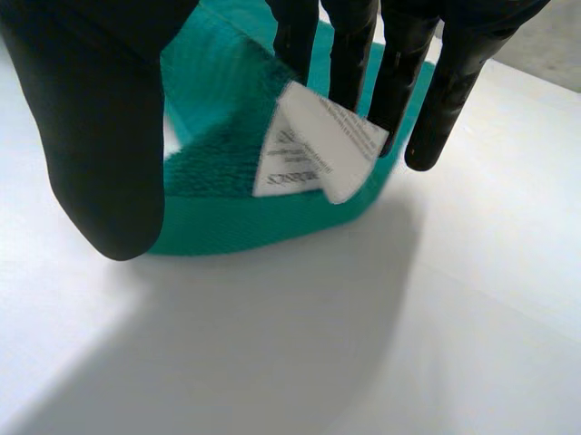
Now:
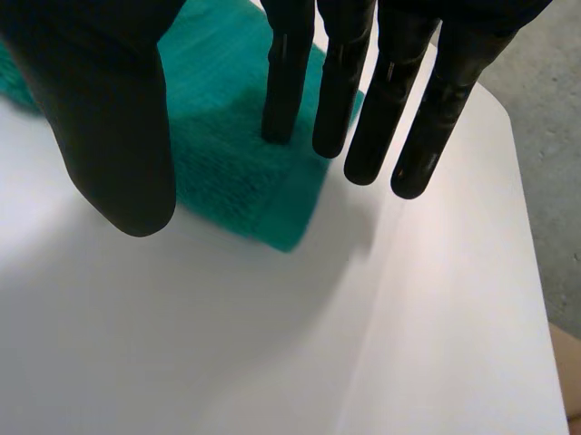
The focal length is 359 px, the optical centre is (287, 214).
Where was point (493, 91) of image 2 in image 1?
out of view
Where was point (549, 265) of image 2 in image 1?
out of view
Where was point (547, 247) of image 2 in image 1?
out of view
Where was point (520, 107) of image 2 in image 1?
out of view
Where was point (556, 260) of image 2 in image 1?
out of view
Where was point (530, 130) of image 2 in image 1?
out of view
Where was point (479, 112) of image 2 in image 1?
out of view
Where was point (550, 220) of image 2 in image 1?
out of view
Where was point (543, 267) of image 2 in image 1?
out of view
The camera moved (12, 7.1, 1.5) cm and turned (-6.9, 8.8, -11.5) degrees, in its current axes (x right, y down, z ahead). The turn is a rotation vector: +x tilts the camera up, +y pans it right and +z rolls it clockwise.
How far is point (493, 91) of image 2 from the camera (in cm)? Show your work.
In image 1: out of view, so can't triangulate
Depth: about 56.9 cm
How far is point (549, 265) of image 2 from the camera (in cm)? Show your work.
In image 1: out of view, so can't triangulate
Depth: about 70.5 cm
